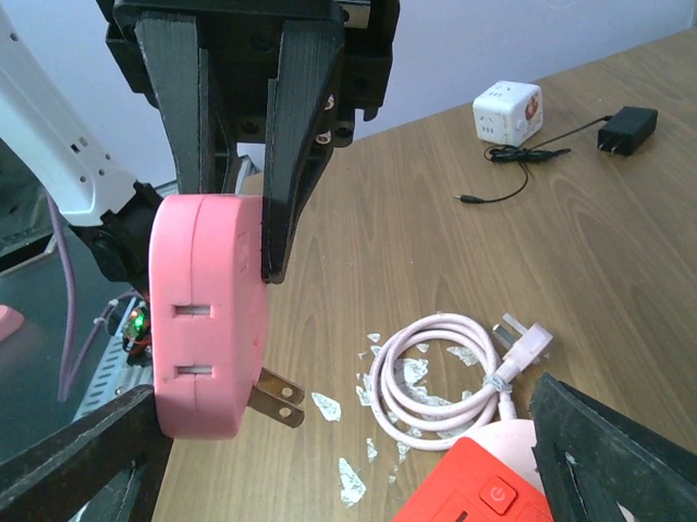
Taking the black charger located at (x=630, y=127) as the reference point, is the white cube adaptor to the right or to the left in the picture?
Left

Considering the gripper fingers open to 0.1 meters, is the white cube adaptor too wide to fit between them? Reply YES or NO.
NO

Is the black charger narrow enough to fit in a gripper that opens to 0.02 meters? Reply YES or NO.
NO

